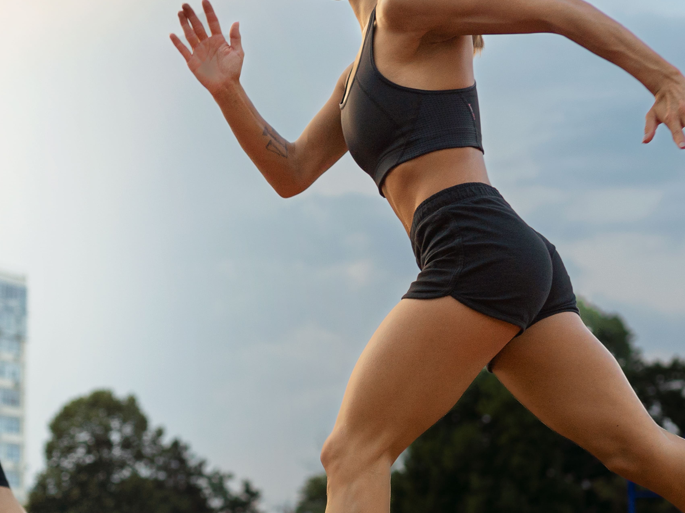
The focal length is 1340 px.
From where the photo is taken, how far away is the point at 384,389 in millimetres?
3138

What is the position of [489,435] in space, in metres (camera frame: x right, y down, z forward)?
(5.45, 6.68, 50.03)

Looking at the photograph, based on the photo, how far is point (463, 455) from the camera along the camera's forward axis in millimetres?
48828

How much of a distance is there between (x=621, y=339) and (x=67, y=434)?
26602 millimetres

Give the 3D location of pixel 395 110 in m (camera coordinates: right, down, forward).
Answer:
(0.13, -0.36, 3.40)

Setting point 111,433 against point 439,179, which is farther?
point 111,433

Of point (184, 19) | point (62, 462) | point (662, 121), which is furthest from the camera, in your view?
point (62, 462)

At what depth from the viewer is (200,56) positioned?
4.15m

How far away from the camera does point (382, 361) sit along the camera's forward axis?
10.3 feet

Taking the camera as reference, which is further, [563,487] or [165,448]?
[165,448]

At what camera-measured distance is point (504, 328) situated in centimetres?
321

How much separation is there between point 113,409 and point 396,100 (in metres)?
63.5

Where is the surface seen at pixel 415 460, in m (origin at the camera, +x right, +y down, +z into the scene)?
(2.70, 7.55, 49.54)

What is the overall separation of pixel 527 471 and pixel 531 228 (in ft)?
152

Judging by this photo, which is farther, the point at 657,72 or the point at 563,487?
the point at 563,487

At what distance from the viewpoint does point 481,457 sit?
49.1m

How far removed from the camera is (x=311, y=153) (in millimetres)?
4016

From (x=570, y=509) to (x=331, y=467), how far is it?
152 ft

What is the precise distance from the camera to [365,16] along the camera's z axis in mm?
3686

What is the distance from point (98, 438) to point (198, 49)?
6200 centimetres

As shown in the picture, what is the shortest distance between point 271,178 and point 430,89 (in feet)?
2.66

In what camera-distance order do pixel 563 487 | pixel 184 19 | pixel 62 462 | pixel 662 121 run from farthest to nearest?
pixel 62 462 → pixel 563 487 → pixel 184 19 → pixel 662 121

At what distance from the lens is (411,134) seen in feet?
11.1
